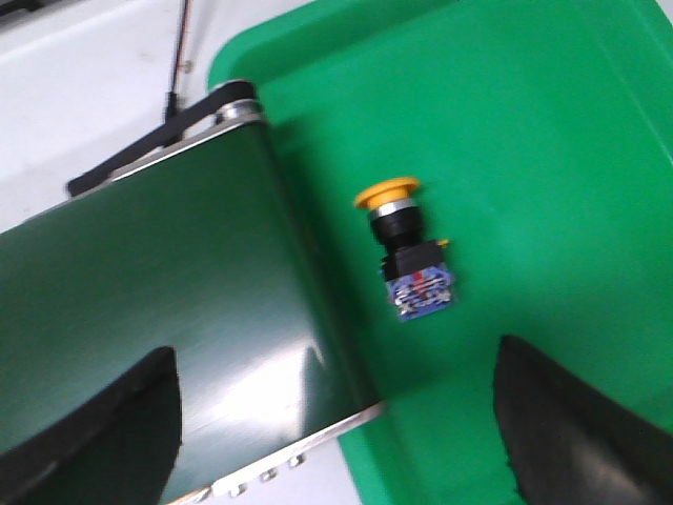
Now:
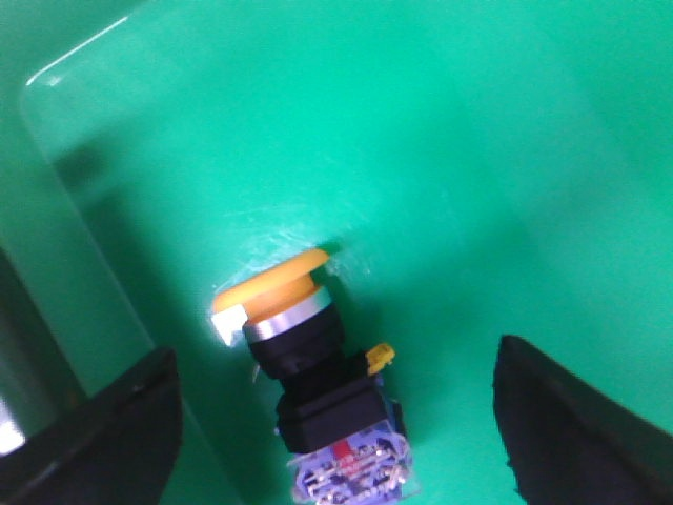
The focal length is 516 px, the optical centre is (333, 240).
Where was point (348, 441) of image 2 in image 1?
[421, 272]
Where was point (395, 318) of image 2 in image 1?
[449, 234]
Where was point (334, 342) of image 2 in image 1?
[418, 226]
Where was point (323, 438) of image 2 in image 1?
[407, 268]
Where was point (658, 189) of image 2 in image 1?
[606, 182]
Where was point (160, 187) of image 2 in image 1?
[324, 150]
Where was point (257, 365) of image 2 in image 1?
[365, 251]
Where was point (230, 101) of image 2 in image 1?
[369, 110]
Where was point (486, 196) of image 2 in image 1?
[507, 174]
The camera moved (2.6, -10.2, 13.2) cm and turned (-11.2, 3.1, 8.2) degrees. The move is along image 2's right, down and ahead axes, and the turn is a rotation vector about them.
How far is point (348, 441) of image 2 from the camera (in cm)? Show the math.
Match in image 1: (421, 272)
Lens distortion: small
Without the rotation = (421, 272) rotated by (11.2, -3.1, -8.2) degrees = (390, 160)
Shift in y = 160 - 441 = -281 px
Pixels from centre = 160 - 240 = -80 px
Depth = (focal length × move down - pixels from centre × move ahead) / shift = (516 × (-10.2) - (-80) × 13.2) / (-281) = (-5263.2 - (-1056)) / (-281) = -4207.2 / (-281) = 15.0 cm
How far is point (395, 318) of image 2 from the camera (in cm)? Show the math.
Match in image 1: (449, 234)
Lens distortion: small
Without the rotation = (449, 234) rotated by (11.2, -3.1, -8.2) degrees = (413, 118)
Shift in y = 118 - 318 = -200 px
Pixels from centre = 118 - 240 = -122 px
Depth = (focal length × move down - pixels from centre × move ahead) / shift = (516 × (-10.2) - (-122) × 13.2) / (-200) = (-5263.2 - (-1610.4)) / (-200) = -3652.8 / (-200) = 18.3 cm
